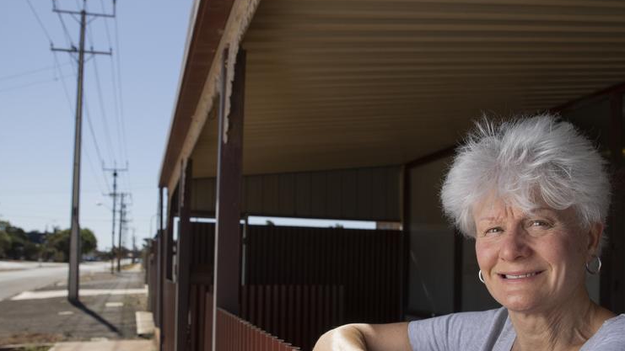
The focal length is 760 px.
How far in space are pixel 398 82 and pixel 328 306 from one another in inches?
66.4

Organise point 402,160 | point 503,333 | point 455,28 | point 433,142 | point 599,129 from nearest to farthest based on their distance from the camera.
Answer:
point 503,333 → point 455,28 → point 599,129 → point 433,142 → point 402,160

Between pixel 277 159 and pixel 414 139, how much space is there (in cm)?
246

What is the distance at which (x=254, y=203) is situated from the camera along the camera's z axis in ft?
38.3

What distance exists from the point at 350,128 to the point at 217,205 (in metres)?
3.74

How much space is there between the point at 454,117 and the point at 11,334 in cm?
1107

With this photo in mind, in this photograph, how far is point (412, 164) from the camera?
1011 cm

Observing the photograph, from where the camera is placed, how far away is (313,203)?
37.9 feet

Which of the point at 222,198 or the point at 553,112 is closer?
the point at 222,198

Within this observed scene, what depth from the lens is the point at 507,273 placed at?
1575mm

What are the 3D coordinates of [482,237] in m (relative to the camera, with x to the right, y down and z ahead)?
(0.38, 0.14, 1.66)

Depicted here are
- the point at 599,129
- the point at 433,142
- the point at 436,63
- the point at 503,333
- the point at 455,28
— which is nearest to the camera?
the point at 503,333

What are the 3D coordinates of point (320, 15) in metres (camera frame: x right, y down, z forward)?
(0.04, -0.81, 3.90)

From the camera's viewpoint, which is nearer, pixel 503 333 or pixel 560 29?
pixel 503 333

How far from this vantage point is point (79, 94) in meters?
28.0

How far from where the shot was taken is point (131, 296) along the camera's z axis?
28.3 metres

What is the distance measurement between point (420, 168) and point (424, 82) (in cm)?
442

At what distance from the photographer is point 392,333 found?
2030mm

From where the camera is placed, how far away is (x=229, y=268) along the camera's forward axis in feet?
13.6

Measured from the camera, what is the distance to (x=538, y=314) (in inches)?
61.7

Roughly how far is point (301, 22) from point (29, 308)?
65.2 ft

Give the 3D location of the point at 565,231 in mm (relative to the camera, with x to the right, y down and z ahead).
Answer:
(530, 117, 1561)

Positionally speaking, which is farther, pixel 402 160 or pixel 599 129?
pixel 402 160
